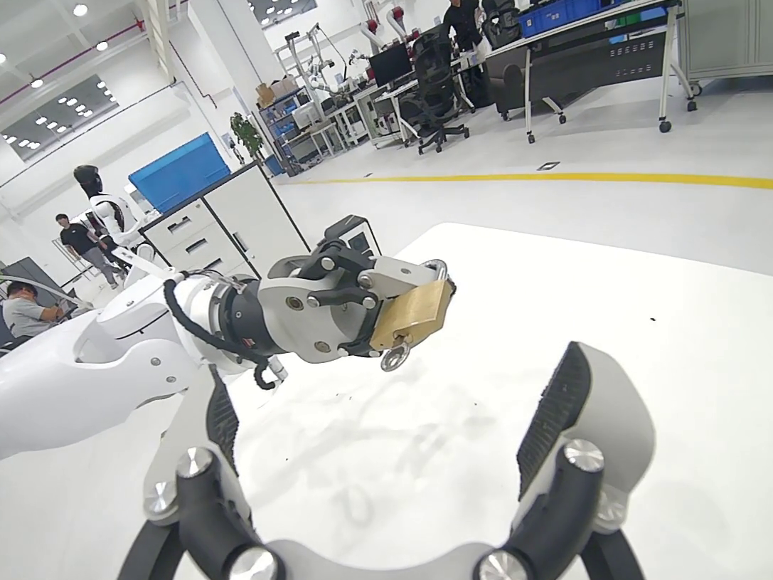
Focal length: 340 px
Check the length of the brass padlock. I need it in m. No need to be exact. In real life, the brass padlock is about 0.05m long.
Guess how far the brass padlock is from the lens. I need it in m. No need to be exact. As far as I can tell, the brass padlock is 0.19m from the camera.
